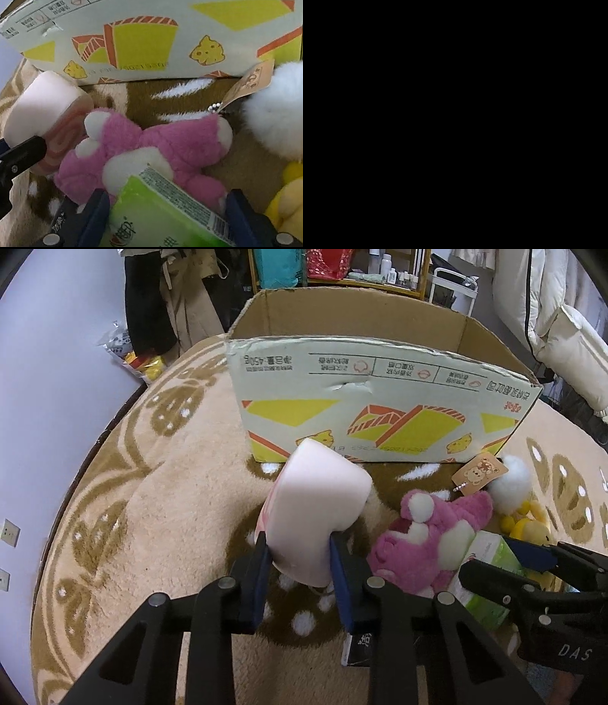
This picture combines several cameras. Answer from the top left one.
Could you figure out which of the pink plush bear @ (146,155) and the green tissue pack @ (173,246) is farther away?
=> The pink plush bear sits farther back.
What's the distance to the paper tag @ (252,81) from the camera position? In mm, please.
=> 126 mm, roughly.
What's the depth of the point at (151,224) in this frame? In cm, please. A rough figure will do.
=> Estimated at 9 cm.
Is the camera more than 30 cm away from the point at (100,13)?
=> No.
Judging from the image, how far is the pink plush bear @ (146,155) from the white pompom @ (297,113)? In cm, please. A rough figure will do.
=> Best guess: 8 cm.
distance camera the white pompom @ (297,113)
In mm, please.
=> Estimated at 101 mm.
